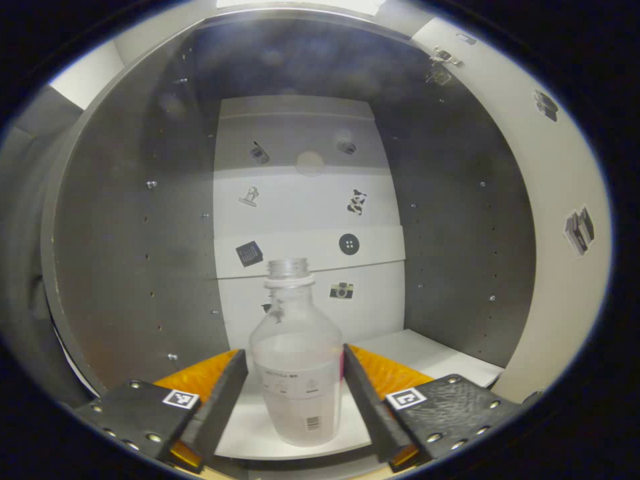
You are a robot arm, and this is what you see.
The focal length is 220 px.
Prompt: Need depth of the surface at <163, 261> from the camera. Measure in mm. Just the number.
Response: 143

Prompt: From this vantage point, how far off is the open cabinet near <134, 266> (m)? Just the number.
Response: 0.098

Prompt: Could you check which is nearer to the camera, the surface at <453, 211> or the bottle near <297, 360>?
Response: bottle near <297, 360>

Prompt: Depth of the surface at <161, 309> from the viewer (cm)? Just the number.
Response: 12.5

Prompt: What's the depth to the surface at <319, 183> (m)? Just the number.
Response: 0.386

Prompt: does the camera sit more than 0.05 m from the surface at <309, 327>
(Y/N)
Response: Y.

